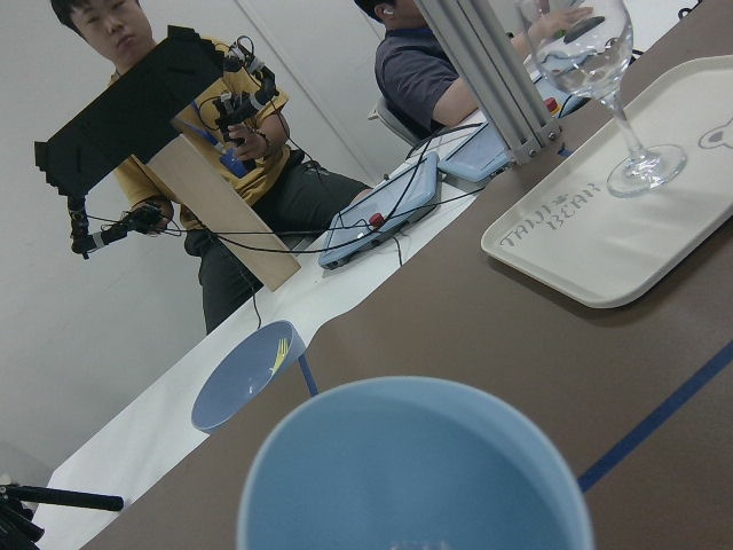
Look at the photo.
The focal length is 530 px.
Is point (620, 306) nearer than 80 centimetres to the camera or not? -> yes
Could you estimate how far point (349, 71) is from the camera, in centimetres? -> Depth: 245.7 centimetres.
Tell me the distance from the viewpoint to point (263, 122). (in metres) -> About 1.622 metres from the camera.
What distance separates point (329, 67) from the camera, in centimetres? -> That's 242.6 centimetres.
